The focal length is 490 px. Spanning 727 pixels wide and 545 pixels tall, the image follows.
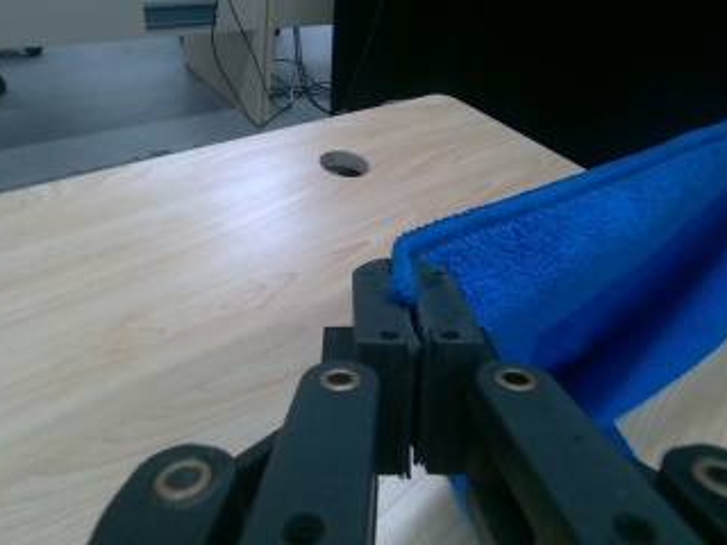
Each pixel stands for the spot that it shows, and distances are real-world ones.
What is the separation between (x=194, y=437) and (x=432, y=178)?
1.105ft

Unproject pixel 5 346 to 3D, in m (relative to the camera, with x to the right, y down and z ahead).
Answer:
(-0.202, 0.042, 0.270)

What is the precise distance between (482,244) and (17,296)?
0.964ft

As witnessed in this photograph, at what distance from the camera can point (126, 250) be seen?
13.44 inches

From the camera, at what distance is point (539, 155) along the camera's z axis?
0.58 m

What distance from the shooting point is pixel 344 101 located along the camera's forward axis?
159.9cm

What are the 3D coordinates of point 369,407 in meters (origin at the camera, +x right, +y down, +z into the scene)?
(0.001, 0.018, 0.066)

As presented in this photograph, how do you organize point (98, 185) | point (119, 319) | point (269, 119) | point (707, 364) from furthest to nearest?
point (269, 119), point (98, 185), point (707, 364), point (119, 319)

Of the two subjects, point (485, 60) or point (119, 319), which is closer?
point (119, 319)

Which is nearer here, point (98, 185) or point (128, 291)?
point (128, 291)

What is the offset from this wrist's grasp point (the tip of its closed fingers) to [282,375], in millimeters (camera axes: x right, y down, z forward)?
(-54, 53, 176)

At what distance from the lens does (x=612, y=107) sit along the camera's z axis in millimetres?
1068

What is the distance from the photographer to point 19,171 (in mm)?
1289

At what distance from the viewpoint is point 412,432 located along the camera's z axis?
8.4cm

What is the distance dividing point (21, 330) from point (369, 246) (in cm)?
24.0

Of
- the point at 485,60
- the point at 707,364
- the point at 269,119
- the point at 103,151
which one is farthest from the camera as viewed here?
the point at 269,119

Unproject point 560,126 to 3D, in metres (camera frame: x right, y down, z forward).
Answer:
(0.459, -0.343, 1.165)

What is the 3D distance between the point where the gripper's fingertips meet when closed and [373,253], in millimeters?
276

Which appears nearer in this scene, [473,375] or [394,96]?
[473,375]

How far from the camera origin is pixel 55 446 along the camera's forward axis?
0.771 feet

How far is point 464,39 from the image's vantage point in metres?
1.27

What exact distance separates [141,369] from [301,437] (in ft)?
0.82

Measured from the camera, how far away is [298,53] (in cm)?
210.2

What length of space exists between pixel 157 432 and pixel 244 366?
59mm

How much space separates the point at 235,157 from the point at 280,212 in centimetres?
9.2

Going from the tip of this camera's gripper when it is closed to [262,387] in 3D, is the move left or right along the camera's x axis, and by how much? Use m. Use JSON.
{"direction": "left", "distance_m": 0.064}

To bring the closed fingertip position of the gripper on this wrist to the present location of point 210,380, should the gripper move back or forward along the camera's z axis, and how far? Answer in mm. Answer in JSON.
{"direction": "forward", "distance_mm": 164}
